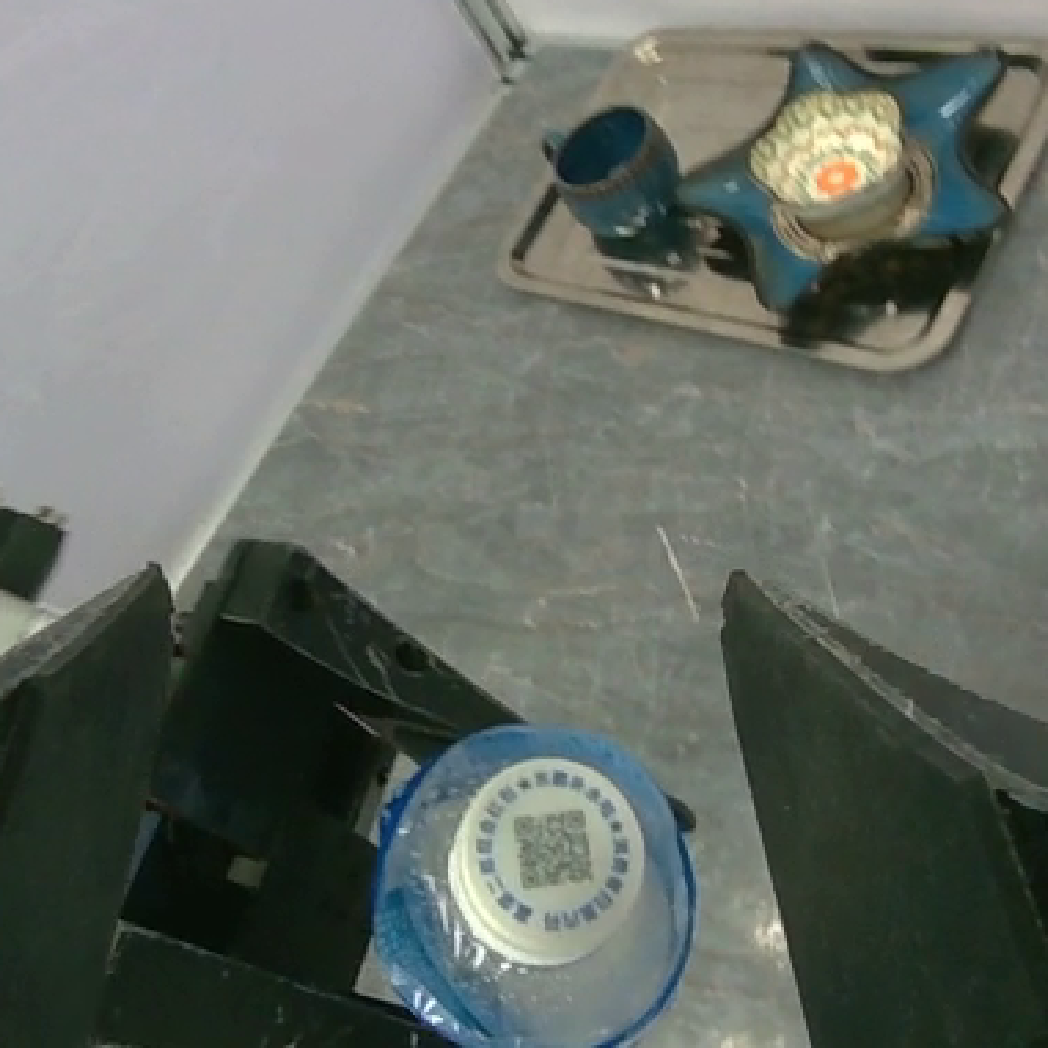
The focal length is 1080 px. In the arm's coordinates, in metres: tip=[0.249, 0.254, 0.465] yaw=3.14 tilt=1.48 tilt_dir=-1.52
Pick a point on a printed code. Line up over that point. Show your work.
Printed code: pixel (554, 840)
Where the gripper would land: (951, 986)
Error right in the picture ≈ -0.011 m
Error up in the picture ≈ -0.020 m, ignoring height (the point only appears above the landing spot because of the viewpoint)
Picture right, in the arm's axes = (cos(yaw), sin(yaw)) = (cos(3.14), sin(3.14)) = (-1.000, 0.002)
Picture up, in the arm's axes = (-sin(yaw), cos(yaw)) = (-0.002, -1.000)
Move = error right × picture right + error up × picture up = -0.011 × (-1.000, 0.002) + (-0.020) × (-0.002, -1.000) = (0.011, 0.020) m
New position = tip + move = (0.249, 0.254) + (0.011, 0.020) = (0.260, 0.274) m
Length of the move = √(0.011² + 0.020²) = 0.023 m
Lined up before moving (within 0.02 m)? 0.023 ≥ 0.02, so no
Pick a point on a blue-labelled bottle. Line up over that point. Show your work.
Blue-labelled bottle: pixel (535, 889)
Where the gripper would land: (951, 986)
Error right in the picture ≈ -0.015 m
Error up in the picture ≈ -0.027 m, ignoring height (the point only appears above the landing spot because of the viewpoint)
Picture right, in the arm's axes = (cos(yaw), sin(yaw)) = (cos(3.14), sin(3.14)) = (-1.000, 0.002)
Picture up, in the arm's axes = (-sin(yaw), cos(yaw)) = (-0.002, -1.000)
Move = error right × picture right + error up × picture up = -0.015 × (-1.000, 0.002) + (-0.027) × (-0.002, -1.000) = (0.015, 0.027) m
New position = tip + move = (0.249, 0.254) + (0.015, 0.027) = (0.264, 0.281) m
Length of the move = √(0.015² + 0.027²) = 0.031 m
Lined up before moving (within 0.02 m)? 0.031 ≥ 0.02, so no
